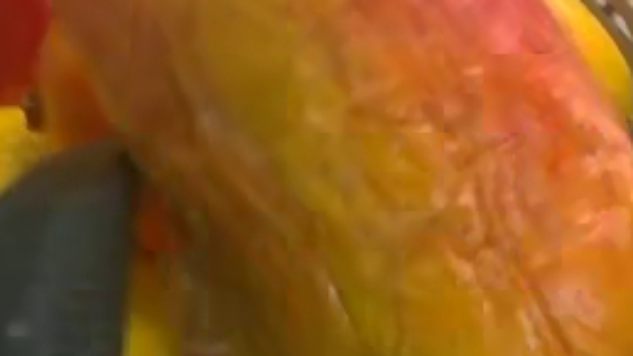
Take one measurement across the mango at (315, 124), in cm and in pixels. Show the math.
True size ≈ 3.8 cm
Edge pixels: (172, 202), (543, 1)
Size in the image = √((543 − 172)² + (202 − 1)²) = 422 px
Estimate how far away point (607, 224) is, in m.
0.08
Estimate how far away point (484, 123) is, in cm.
8.0
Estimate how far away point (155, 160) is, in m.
0.09
